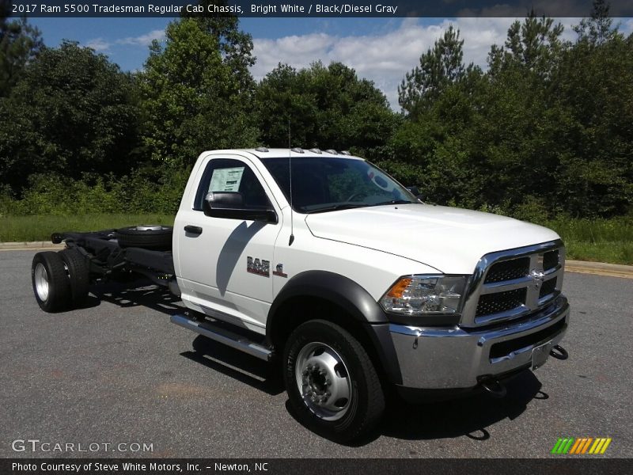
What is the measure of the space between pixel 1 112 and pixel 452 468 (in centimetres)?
3491

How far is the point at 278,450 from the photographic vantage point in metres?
3.34

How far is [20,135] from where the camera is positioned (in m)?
30.1

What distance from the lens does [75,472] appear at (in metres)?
3.13

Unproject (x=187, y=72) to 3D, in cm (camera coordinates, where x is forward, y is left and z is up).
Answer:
(3578, 896, 1143)

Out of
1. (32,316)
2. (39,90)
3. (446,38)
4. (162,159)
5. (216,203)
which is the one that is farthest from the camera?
(446,38)

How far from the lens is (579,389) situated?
167 inches

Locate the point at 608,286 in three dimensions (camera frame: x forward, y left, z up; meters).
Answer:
(8.18, -4.62, -0.77)

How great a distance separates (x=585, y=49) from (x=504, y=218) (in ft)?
71.4

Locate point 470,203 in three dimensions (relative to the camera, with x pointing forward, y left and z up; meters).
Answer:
(23.89, -7.12, 1.56)

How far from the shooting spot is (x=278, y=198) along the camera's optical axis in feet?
13.3

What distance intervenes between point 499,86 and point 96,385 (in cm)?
2587

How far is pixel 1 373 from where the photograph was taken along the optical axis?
15.2ft

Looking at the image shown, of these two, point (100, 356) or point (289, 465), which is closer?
point (289, 465)

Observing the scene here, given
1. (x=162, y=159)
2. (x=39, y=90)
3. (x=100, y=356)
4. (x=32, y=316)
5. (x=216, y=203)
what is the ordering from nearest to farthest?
(x=216, y=203) → (x=100, y=356) → (x=32, y=316) → (x=39, y=90) → (x=162, y=159)

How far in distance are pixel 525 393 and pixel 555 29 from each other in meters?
37.7

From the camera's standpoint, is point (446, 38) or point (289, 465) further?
point (446, 38)

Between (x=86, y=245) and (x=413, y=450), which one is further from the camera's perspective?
(x=86, y=245)

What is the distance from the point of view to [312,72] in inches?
1452

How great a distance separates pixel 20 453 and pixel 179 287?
2.06 metres

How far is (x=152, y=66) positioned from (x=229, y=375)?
120 feet

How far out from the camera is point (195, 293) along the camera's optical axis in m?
4.84

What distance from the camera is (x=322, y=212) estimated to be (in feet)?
13.1
